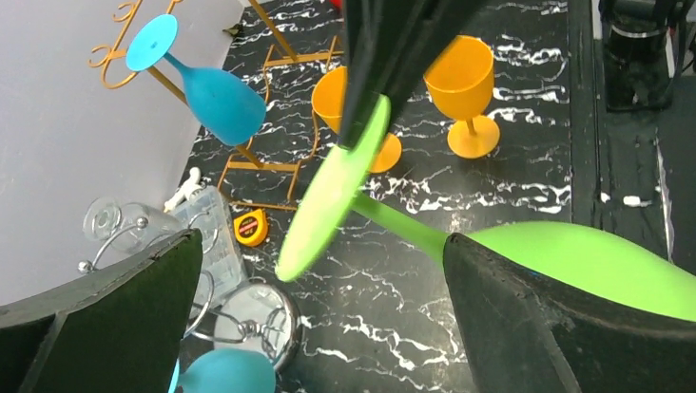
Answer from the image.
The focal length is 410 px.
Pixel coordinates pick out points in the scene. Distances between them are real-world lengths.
the point at (185, 34)–the point at (576, 385) distance	0.95 m
closest to lens, the point at (653, 74) or the point at (106, 141)	the point at (653, 74)
the point at (653, 74) ↔ the point at (653, 27) distance	0.08 m
the point at (653, 27) camera range	0.50 m
d_depth(the point at (34, 126), the point at (151, 352))	0.48 m
the point at (185, 34) vs the point at (576, 385) nearer	the point at (576, 385)
